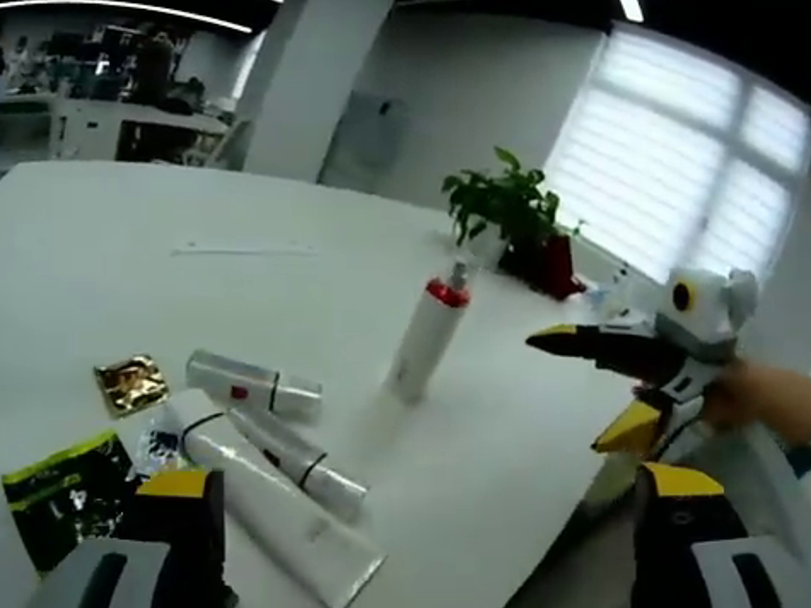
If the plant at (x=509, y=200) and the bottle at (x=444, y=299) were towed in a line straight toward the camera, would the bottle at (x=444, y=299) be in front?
yes
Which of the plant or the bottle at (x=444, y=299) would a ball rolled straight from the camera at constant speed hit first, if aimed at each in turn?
the bottle
